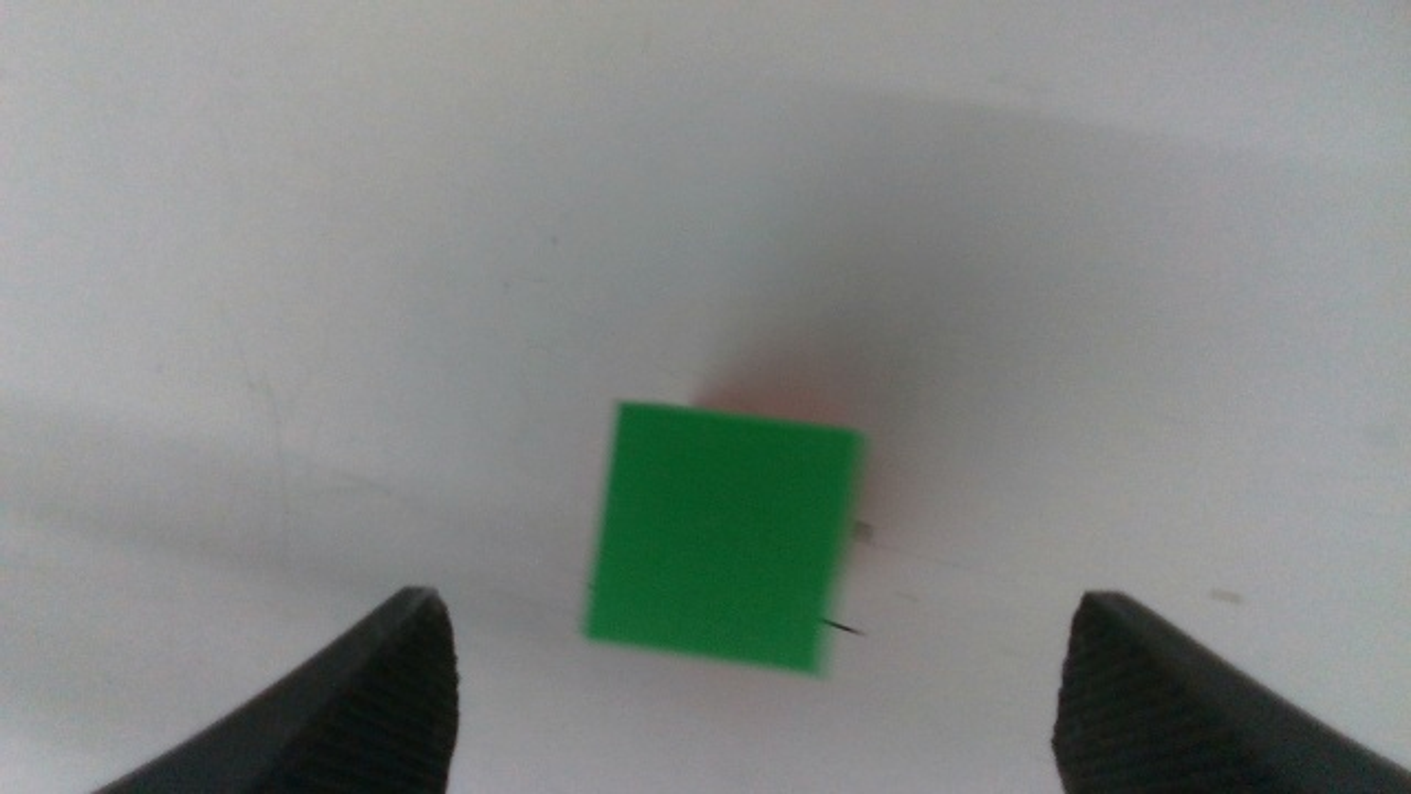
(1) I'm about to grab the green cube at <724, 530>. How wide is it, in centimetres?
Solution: 5.1 centimetres
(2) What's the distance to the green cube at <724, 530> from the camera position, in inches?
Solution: 8.2 inches
